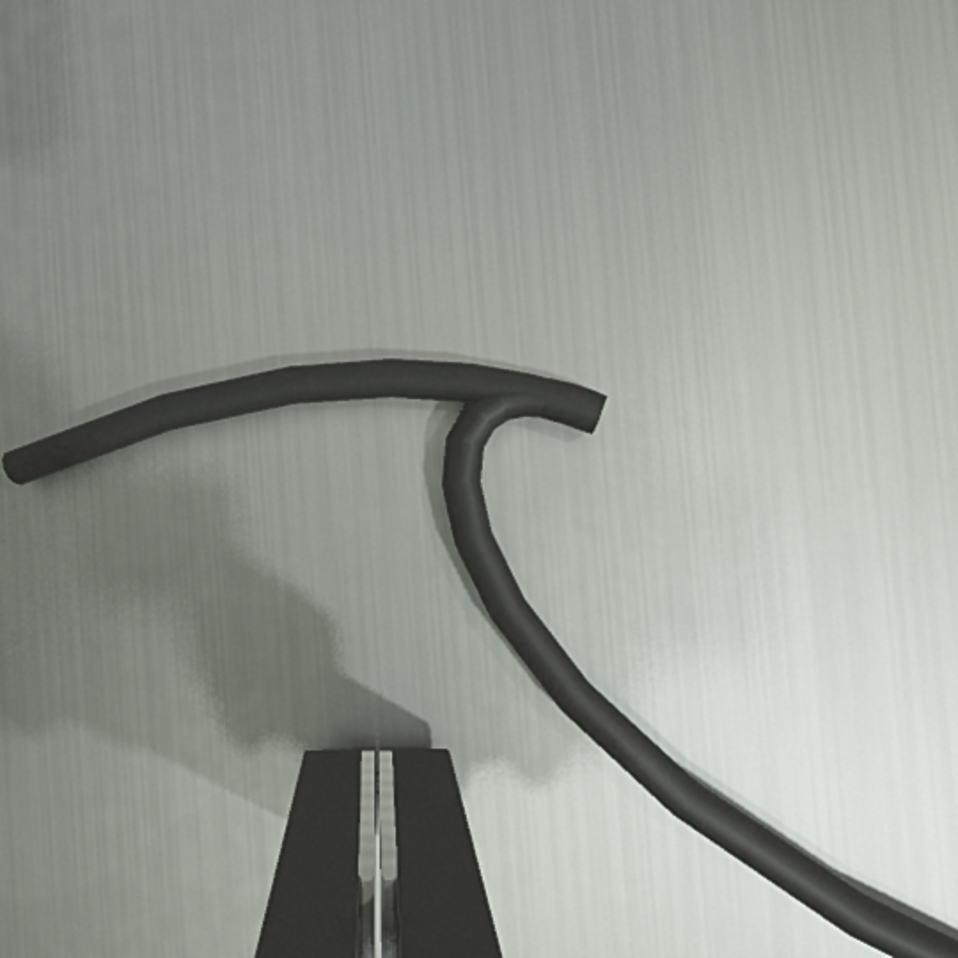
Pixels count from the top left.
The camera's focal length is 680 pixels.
Input: How far are the pincers' tips from the surface at x=494, y=664? Answer in a sentence.
Output: The fingertips are 1.1 inches from the surface at x=494, y=664.
Input: The surface at x=589, y=213: nearer than 2 inches to the end effector's fingertips? (Y/N)
Output: N
Input: From the fingertips, how would one move along the gripper's axes to arrive at the surface at x=510, y=300? Reply in plain English.
Output: About 0.9 inches to the right, 3.1 inches up and 0.8 inches forward.
